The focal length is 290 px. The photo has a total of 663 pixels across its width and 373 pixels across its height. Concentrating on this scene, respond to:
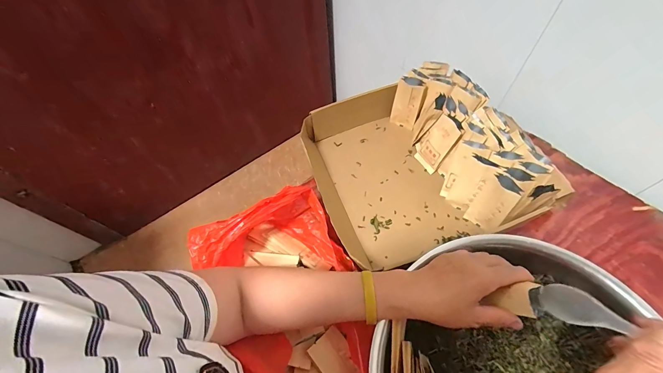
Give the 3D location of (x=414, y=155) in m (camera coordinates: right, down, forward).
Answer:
(0.163, -0.061, 0.573)

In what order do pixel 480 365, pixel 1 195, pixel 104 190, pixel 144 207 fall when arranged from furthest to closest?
pixel 144 207
pixel 104 190
pixel 1 195
pixel 480 365

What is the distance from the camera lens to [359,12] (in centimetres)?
102.8

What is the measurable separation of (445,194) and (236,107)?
0.813m

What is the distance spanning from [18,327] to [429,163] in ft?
1.774

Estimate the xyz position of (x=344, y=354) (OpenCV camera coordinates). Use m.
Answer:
(0.017, 0.224, 0.389)

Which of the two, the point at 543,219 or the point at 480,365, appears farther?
the point at 543,219

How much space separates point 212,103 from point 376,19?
2.139 ft

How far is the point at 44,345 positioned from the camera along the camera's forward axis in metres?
0.170

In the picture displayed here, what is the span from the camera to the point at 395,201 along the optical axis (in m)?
0.530

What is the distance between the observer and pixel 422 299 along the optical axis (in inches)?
12.30

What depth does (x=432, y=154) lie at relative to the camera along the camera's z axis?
0.534m

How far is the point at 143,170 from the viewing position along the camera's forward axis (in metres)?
1.033

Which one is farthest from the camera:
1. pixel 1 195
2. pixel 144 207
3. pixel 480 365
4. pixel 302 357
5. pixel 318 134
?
pixel 144 207

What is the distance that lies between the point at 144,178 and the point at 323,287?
983mm

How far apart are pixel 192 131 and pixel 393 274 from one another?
37.45 inches

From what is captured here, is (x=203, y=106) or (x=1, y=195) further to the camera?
(x=203, y=106)

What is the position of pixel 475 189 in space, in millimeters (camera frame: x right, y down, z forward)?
(229, 5, 463)

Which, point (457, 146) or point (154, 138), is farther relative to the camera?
point (154, 138)

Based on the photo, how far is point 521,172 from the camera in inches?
16.95

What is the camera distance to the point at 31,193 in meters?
0.766

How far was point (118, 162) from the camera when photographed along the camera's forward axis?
3.194ft

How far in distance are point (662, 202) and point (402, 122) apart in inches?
21.03
